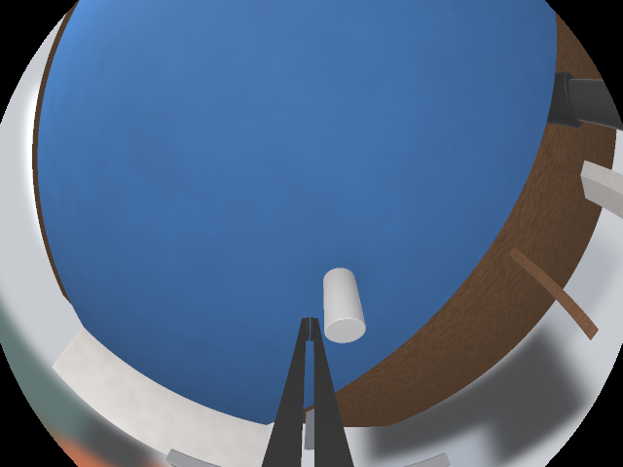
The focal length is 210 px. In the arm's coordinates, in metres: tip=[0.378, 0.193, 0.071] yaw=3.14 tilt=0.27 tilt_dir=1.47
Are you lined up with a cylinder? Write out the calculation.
Cylinder: at (342, 306)
Going straight down, the gripper lands at: (312, 264)
Offset right in the image ≈ 0.024 m
Offset up in the image ≈ -0.003 m
Image right, in the arm's axes = (cos(yaw), sin(yaw)) = (cos(3.14), sin(3.14)) = (-1.000, 0.002)
Image up, in the arm's axes = (-sin(yaw), cos(yaw)) = (-0.002, -1.000)
Move = offset right · image right + offset up · image up = 0.024 · (-1.000, 0.002) + (-0.003) · (-0.002, -1.000) = (-0.024, 0.003) m
Goal = tip + move = (0.378, 0.193) + (-0.024, 0.003) = (0.354, 0.196) m
Length of the move = √((-0.024)² + 0.003²) = 0.024 m
Lined up (within 0.02 m)? 0.024 ≥ 0.02, so no
